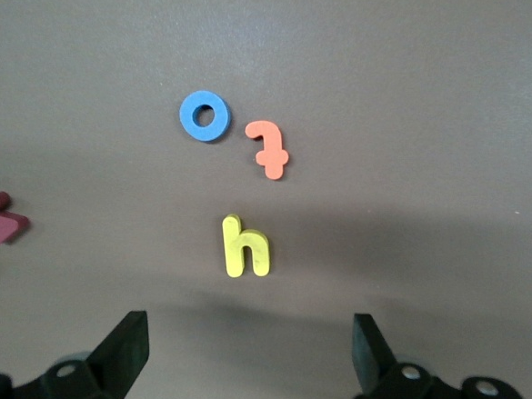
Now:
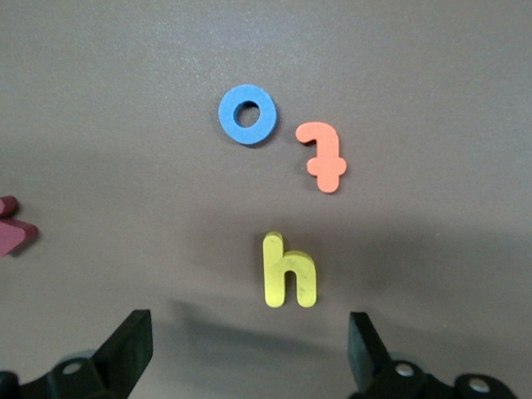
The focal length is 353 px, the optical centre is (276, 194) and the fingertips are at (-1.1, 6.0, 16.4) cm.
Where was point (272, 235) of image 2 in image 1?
[230, 217]
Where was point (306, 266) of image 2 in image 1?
[259, 242]
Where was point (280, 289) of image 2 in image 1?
[238, 261]
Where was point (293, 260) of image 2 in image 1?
[248, 237]
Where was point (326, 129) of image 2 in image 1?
[270, 126]
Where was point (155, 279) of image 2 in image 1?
[134, 258]
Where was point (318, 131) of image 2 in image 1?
[264, 128]
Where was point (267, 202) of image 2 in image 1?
[225, 189]
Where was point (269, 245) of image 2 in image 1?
[228, 225]
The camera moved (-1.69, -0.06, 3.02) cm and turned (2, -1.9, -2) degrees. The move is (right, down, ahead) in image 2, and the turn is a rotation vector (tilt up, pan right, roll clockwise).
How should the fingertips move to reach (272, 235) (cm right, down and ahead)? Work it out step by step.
Match in image 1: (230, 217)
Lens distortion: small
Without the rotation = (230, 217) rotated by (-2, 1.9, 2) degrees = (241, 228)
Parallax in x = 241 − 272 = -31 px
Pixels from centre = 241 − 276 = -35 px
Depth = (focal length × move right − pixels from centre × move ahead) ÷ parallax = (353 × (-1.69) − (-35) × 3.02) ÷ (-31) = (-596.57 − (-105.7)) ÷ (-31) = -490.87 ÷ (-31) = 15.8 cm
Right of the camera = (x − centre x) × depth ÷ focal length = (272 − 276) × 15.8 ÷ 353 = -0.2 cm
Down from the camera = (y − centre y) × depth ÷ focal length = (235 − 194) × 15.8 ÷ 353 = 1.8 cm
From the fingertips = (right, down, depth) − fingertips = (-0.2, 1.8, 15.8) − (-1.1, 6.0, 16.4) = (0.9, -4.2, -0.6) cm
Would closing now pinch that exact spot? no
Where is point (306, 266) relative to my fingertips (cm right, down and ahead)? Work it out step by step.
Match in image 1: (259, 242)
Lens distortion: small
Without the rotation = (259, 242) rotated by (-2, 1.9, 2) degrees = (269, 254)
Parallax in x = 269 − 306 = -37 px
Pixels from centre = 269 − 276 = -7 px
Depth = (focal length × move right − pixels from centre × move ahead) ÷ parallax = (353 × (-1.69) − (-7) × 3.02) ÷ (-37) = (-596.57 − (-21.14)) ÷ (-37) = -575.43 ÷ (-37) = 15.6 cm
Right of the camera = (x − centre x) × depth ÷ focal length = (306 − 276) × 15.6 ÷ 353 = 1.3 cm
Down from the camera = (y − centre y) × depth ÷ focal length = (266 − 194) × 15.6 ÷ 353 = 3.2 cm
From the fingertips = (right, down, depth) − fingertips = (1.3, 3.2, 15.6) − (-1.1, 6.0, 16.4) = (2.4, -2.8, -0.8) cm
Would closing now pinch that exact spot? no
